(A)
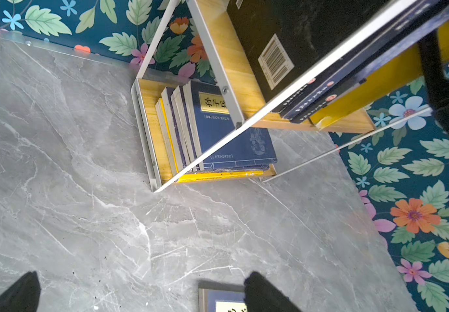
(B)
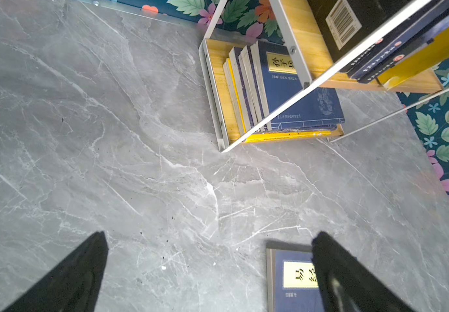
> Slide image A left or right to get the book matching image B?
right
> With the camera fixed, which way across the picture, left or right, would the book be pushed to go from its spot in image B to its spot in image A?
left
